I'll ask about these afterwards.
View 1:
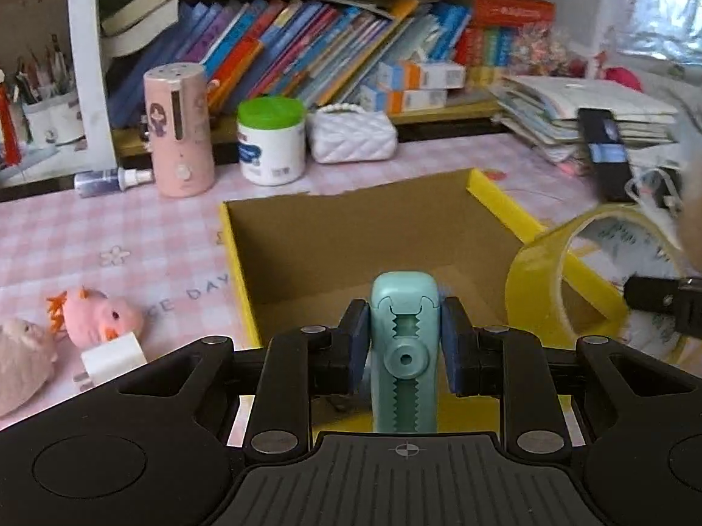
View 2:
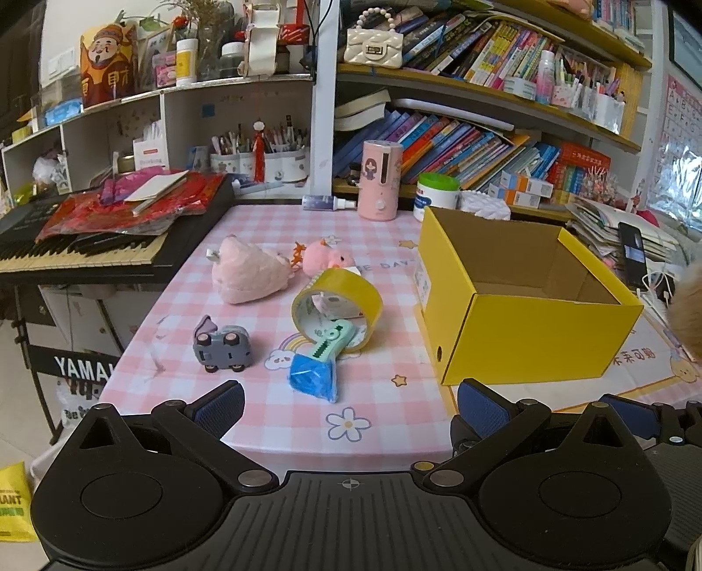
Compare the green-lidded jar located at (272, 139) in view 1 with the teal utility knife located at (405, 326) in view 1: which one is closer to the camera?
the teal utility knife
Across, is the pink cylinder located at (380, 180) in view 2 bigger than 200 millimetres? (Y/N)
N
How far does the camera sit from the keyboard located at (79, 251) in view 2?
455 millimetres
